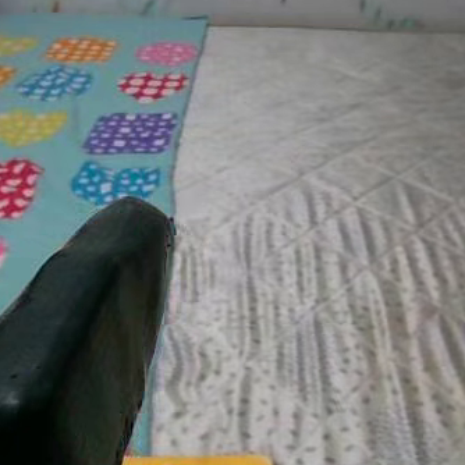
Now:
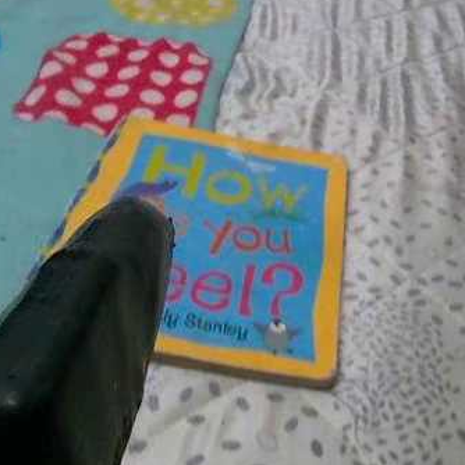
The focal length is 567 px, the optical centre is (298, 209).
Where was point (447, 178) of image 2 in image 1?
[364, 454]
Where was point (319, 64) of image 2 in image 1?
[239, 326]
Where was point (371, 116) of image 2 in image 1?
[290, 387]
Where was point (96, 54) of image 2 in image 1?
hidden
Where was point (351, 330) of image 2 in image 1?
out of view
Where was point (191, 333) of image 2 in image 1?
out of view
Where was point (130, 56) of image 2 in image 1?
hidden
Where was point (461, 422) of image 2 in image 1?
out of view
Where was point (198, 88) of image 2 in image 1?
hidden
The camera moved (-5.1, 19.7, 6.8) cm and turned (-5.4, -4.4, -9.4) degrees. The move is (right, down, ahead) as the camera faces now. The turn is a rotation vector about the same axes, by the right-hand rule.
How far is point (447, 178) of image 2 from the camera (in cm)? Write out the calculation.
In image 1: (364, 454)
Lens distortion: small
Corrected for the turn = (364, 454) rotated by (5.4, 4.4, 9.4) degrees = (370, 406)
Shift in y = 406 - 178 = 228 px
Pixels from centre = 406 - 209 = 197 px
Depth = (focal length * move down - pixels from centre * move ahead) / shift = (567 * 19.7 - 197 * 6.8) / 228 = (11169.9 - 1339.6) / 228 = 9830.3 / 228 = 43.1 cm
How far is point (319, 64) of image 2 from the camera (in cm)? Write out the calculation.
In image 1: (239, 326)
Lens distortion: small
Corrected for the turn = (239, 326) rotated by (5.4, 4.4, 9.4) degrees = (270, 263)
Shift in y = 263 - 64 = 199 px
Pixels from centre = 263 - 209 = 54 px
Depth = (focal length * move down - pixels from centre * move ahead) / shift = (567 * 19.7 - 54 * 6.8) / 199 = (11169.9 - 367.2) / 199 = 10802.7 / 199 = 54.3 cm
